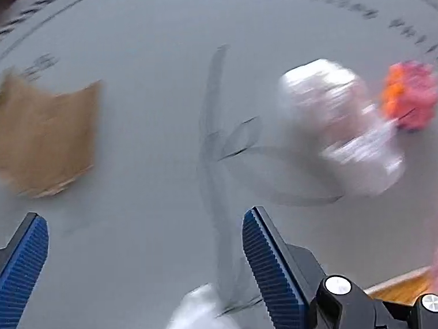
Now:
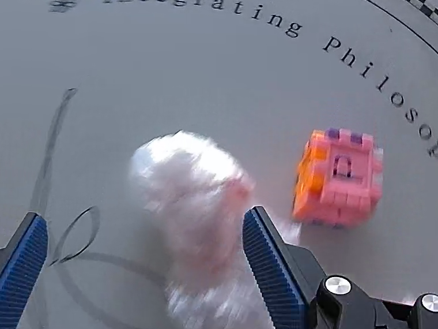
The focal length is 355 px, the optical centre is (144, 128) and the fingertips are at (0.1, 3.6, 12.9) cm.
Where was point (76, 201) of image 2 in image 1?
[239, 115]
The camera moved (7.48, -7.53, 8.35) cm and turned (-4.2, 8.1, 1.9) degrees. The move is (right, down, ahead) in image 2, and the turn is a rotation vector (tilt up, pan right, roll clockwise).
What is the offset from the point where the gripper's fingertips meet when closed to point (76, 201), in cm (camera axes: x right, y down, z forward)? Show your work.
Same point in image 1: (239, 115)
Lens distortion: small
Corrected for the turn = (239, 115) rotated by (4.2, -8.1, -1.9) degrees = (186, 87)
Disparity in y = 87 - 201 = -114 px
Pixels from centre = 87 - 128 = -41 px
Depth = (focal length · move down - pixels from centre · move ahead) / disparity = (355 · (-7.53) - (-41) · 8.35) / (-114) = (-2673.15 - (-342.35)) / (-114) = -2330.8 / (-114) = 20.4 cm
Right of the camera = (x - centre x) · depth / focal length = (76 - 144) · 20.4 / 355 = -3.9 cm
Down from the camera = (y - centre y) · depth / focal length = (201 - 128) · 20.4 / 355 = 4.2 cm
Offset = (right, down, depth) - fingertips = (-3.9, 4.2, 20.4) - (0.1, 3.6, 12.9) = (-4.0, 0.6, 7.5) cm
Would the fingertips close on that exact spot? no
